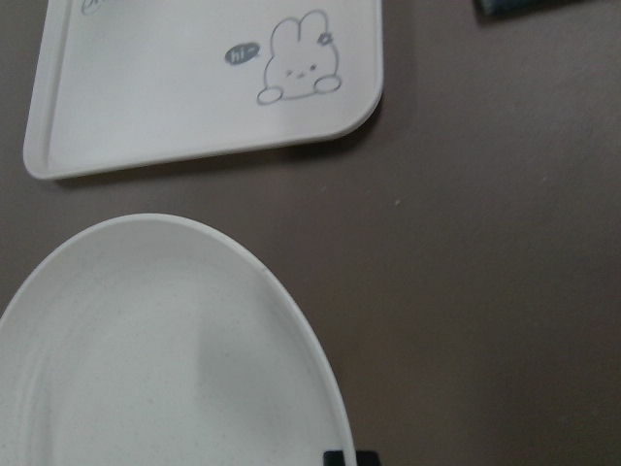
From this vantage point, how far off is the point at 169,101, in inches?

It's 13 inches away.

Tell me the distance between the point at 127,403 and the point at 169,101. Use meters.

It comes to 0.22 meters.

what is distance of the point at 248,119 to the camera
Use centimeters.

Looks like 30 centimeters.

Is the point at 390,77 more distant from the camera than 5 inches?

Yes.

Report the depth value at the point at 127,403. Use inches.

Depth: 8 inches.

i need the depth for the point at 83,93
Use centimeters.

Around 37 centimeters.

